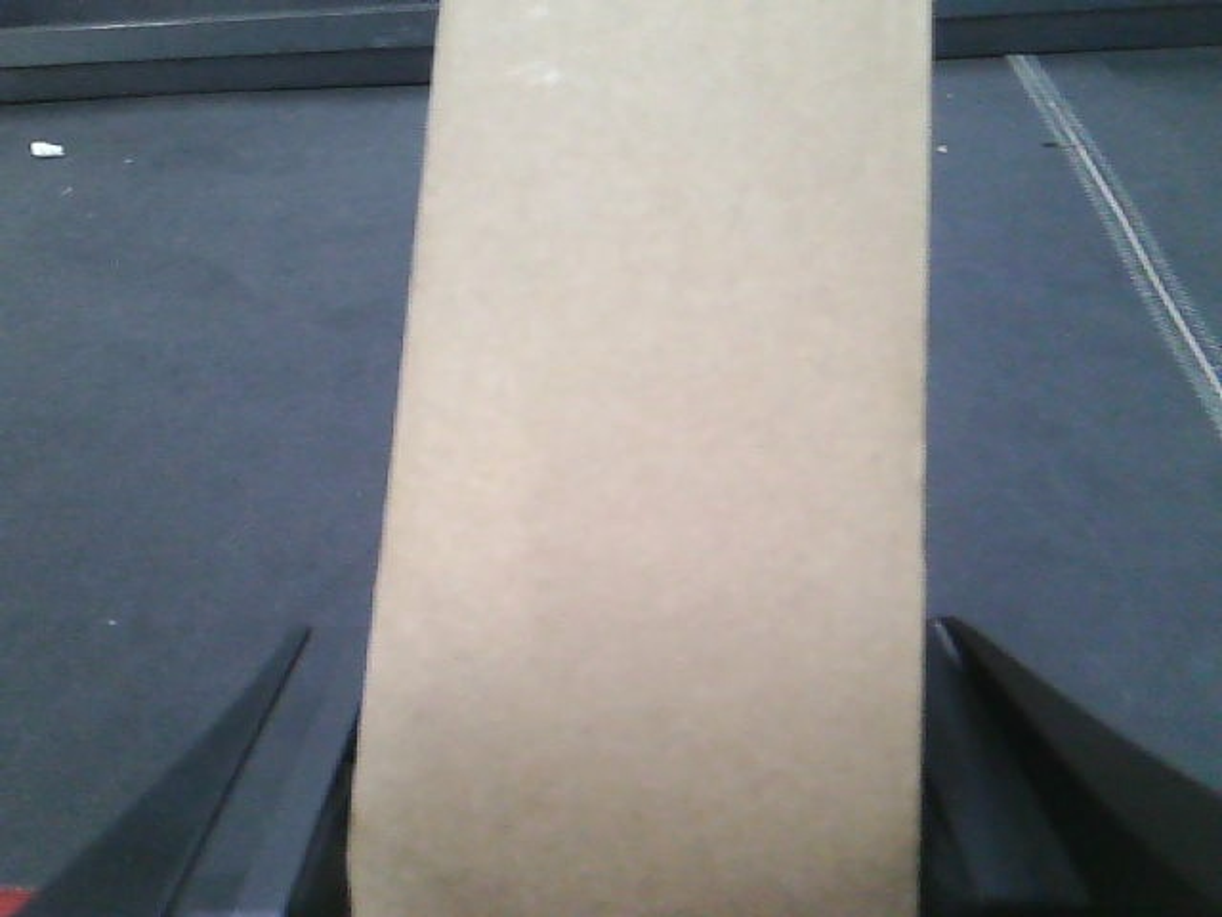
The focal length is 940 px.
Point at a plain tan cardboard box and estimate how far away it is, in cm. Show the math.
Pixel: (642, 705)
Opposite edges: (395, 455), (920, 462)
Size in pixels = √((920 - 395)² + (462 - 455)²) = 525 px
Real size ≈ 4.6 cm
Distance from the camera = focal length · real size / size in pixels = 940 · 4.6 / 525 = 8.2 cm
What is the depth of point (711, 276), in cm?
8.2
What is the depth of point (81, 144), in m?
1.007
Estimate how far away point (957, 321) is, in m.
0.645
